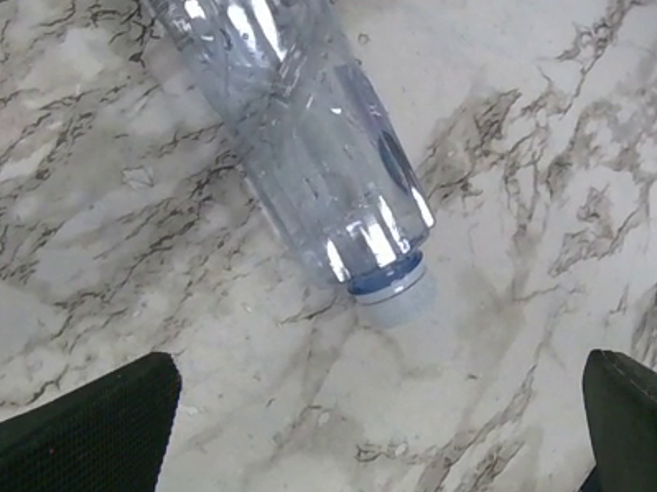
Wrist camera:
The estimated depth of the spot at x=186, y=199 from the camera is 10.9 inches.
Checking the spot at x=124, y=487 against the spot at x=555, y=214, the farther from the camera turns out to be the spot at x=555, y=214.
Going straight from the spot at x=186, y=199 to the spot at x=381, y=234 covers 2.9 inches.
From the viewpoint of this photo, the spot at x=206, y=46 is 10.7 inches away.
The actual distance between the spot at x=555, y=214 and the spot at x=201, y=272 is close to 8.2 inches.
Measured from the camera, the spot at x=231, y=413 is 11.2 inches away.
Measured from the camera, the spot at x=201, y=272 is 11.0 inches away.
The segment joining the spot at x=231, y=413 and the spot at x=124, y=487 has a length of 6.3 inches.
